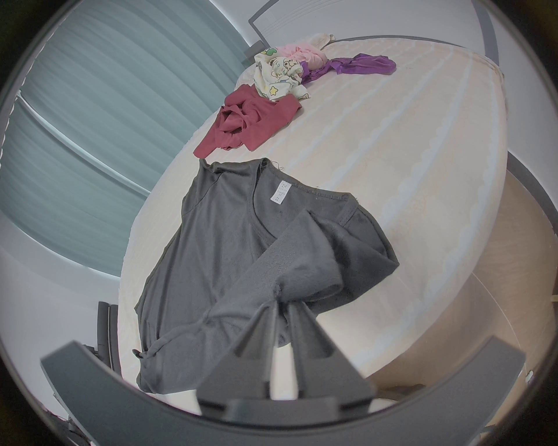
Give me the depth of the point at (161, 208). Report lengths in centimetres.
About 56.6cm

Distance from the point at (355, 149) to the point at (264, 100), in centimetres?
About 27.1cm

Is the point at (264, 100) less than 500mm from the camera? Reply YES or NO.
YES

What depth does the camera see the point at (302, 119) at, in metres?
About 0.265m

